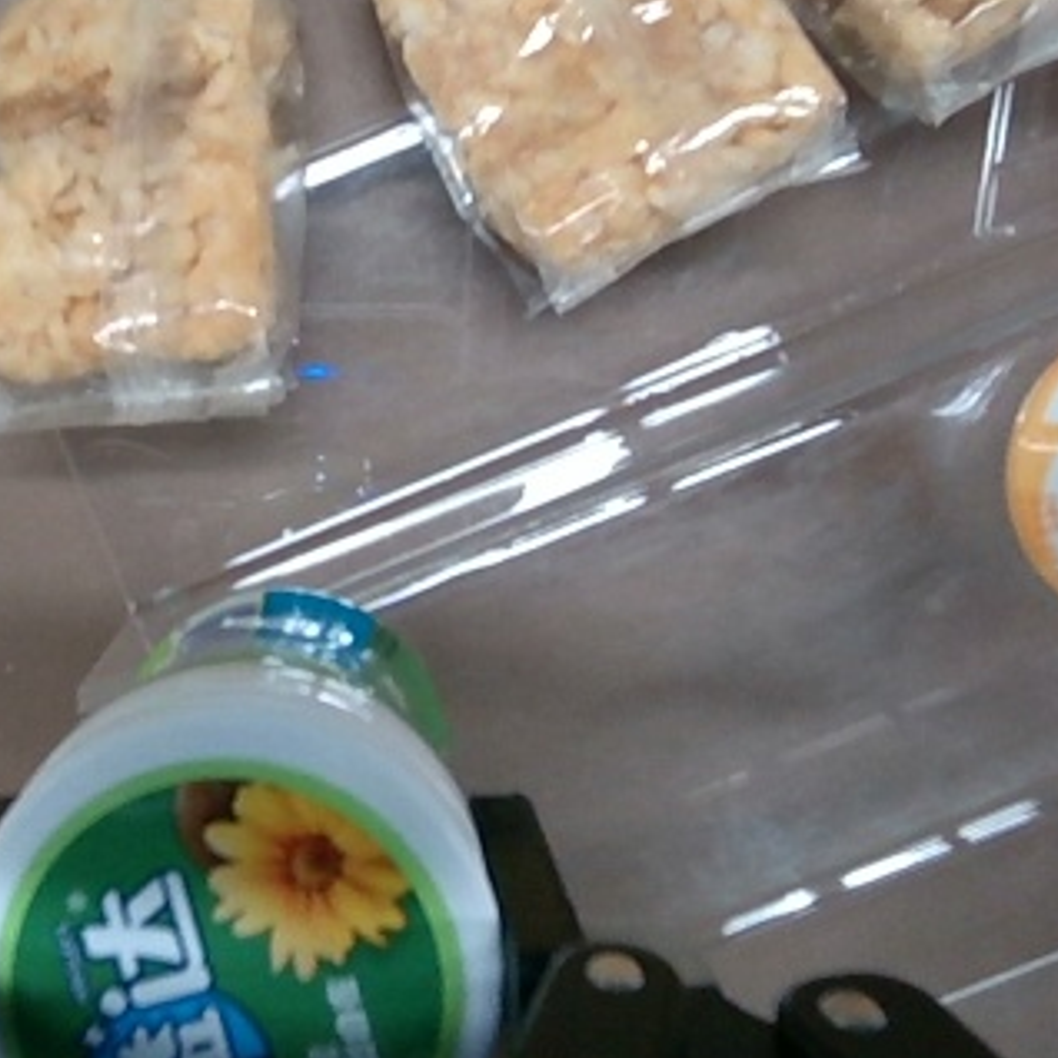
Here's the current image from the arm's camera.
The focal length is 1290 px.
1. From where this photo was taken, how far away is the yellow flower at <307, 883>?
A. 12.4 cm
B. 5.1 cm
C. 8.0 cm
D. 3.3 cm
A. 12.4 cm
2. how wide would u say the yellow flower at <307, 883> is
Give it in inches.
0.7 in.
